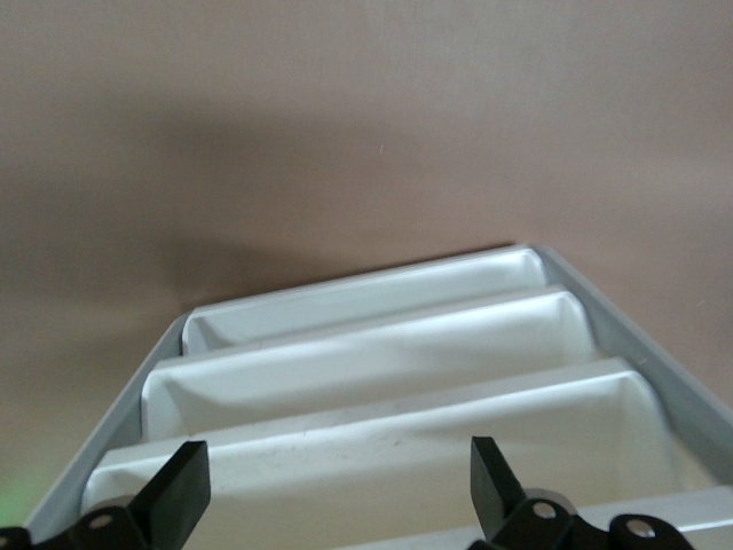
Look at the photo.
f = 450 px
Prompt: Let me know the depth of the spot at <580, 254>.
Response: 33.7 cm

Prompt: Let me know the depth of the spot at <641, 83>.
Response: 28.5 cm

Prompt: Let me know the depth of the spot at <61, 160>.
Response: 28.8 cm

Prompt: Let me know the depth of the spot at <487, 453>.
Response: 13.5 cm

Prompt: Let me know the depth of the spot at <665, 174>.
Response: 31.3 cm

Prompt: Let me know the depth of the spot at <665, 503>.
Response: 14.7 cm

